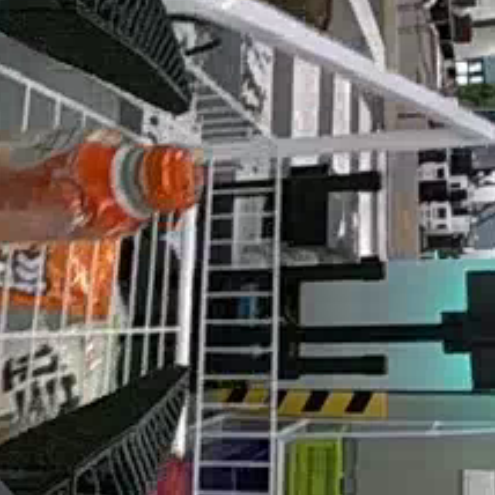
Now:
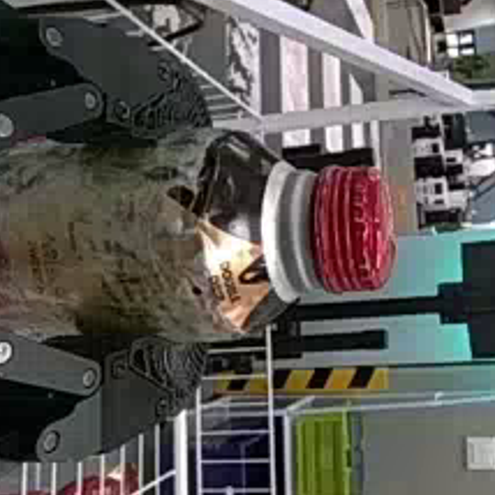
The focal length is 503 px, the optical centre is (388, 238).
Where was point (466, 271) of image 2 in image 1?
[470, 300]
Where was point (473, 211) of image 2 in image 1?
[475, 237]
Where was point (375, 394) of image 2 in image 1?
[373, 420]
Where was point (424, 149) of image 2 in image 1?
[429, 173]
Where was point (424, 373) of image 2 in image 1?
[422, 401]
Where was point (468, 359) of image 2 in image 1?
[469, 389]
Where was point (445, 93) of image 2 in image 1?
[465, 126]
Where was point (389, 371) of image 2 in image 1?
[387, 397]
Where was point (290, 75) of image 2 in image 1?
[301, 94]
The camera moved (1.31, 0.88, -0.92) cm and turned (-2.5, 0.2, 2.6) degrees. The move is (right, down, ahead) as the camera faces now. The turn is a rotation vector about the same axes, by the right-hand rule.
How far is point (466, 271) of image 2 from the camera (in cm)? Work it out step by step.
In image 1: (470, 300)
Lens distortion: small
With the camera's turn undone = (470, 300) rotated by (2.5, -0.2, -2.6) degrees = (470, 274)
Parallax in x = 470 - 466 = 4 px, too small to triangulate
Estimated depth ≈ 144.0 cm
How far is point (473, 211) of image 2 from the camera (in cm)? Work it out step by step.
In image 1: (475, 237)
Lens distortion: small
With the camera's turn undone = (475, 237) rotated by (2.5, -0.2, -2.6) degrees = (473, 211)
Parallax in x = 473 - 473 = 0 px, too small to triangulate
Estimated depth ≈ 847.2 cm
